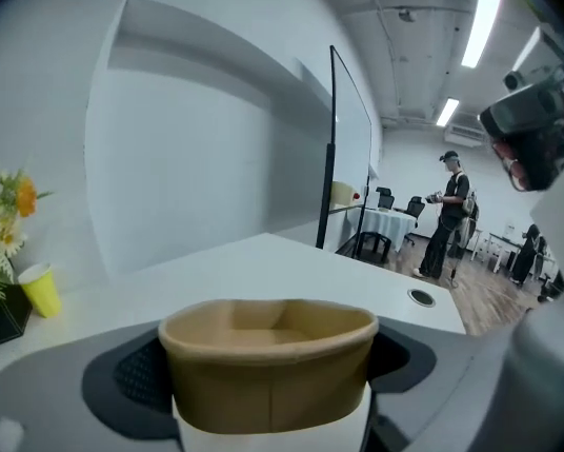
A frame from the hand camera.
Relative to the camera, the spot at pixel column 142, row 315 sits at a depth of 6.4 in.
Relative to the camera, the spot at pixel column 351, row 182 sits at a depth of 43.1 in.
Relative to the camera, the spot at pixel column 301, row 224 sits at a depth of 47.8 in.
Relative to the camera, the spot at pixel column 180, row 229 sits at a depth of 19.6 in.
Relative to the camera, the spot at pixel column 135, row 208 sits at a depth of 14.3 in.
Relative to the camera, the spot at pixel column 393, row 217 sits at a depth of 69.7 in.
